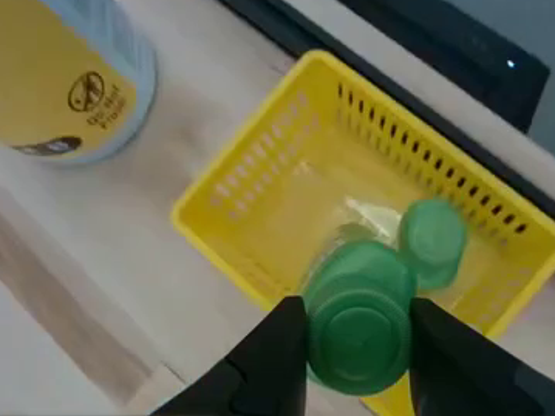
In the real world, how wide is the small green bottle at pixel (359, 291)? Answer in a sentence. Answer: The width of the small green bottle at pixel (359, 291) is 0.019 meters.
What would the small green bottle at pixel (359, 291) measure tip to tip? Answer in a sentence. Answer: The overall length of the small green bottle at pixel (359, 291) works out to 0.033 meters.
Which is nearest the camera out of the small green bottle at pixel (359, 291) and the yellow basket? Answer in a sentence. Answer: Of the small green bottle at pixel (359, 291) and the yellow basket, the one in front from the camera's view is the small green bottle.
